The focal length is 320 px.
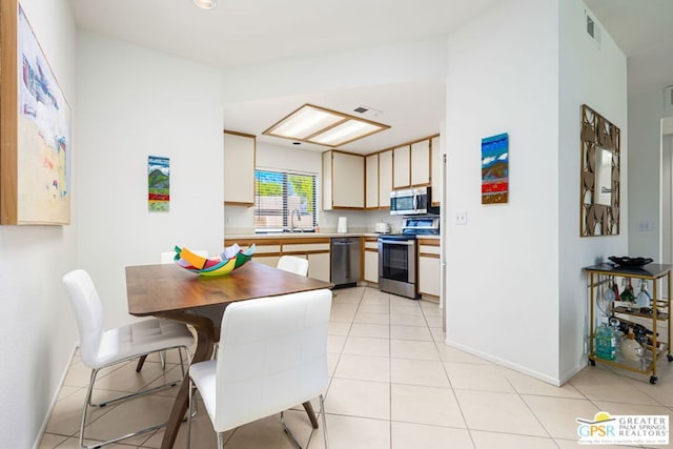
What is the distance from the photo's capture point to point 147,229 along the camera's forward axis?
292cm

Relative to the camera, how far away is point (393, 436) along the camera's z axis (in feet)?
5.01

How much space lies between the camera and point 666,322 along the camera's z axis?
10.1ft

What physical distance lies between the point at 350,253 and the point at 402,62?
2934 mm

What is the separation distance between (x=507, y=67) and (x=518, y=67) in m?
0.08

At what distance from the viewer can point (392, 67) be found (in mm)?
2834

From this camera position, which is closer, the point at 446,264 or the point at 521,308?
the point at 521,308

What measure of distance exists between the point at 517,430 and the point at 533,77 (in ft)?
6.96

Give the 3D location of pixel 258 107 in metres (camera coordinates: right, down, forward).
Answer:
(-0.85, -1.26, 3.41)

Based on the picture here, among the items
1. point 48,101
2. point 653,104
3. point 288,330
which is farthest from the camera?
point 653,104

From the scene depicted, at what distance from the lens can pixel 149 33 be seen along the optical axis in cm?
269

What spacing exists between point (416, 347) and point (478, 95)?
2.08 m

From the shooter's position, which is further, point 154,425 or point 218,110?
point 218,110

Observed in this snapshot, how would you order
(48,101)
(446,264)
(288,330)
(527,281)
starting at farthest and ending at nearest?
(446,264)
(527,281)
(48,101)
(288,330)

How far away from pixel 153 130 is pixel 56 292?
5.44ft

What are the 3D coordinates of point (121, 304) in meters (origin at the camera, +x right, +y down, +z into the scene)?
(-1.94, 0.72, 2.84)

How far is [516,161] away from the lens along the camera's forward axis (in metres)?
2.20

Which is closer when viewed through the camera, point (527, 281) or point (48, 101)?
point (48, 101)

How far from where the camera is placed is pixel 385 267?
466 centimetres

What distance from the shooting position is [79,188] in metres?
2.64

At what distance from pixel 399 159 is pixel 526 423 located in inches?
150

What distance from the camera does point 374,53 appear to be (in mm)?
2889

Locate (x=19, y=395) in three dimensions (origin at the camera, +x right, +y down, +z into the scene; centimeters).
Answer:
(-126, 68, 125)
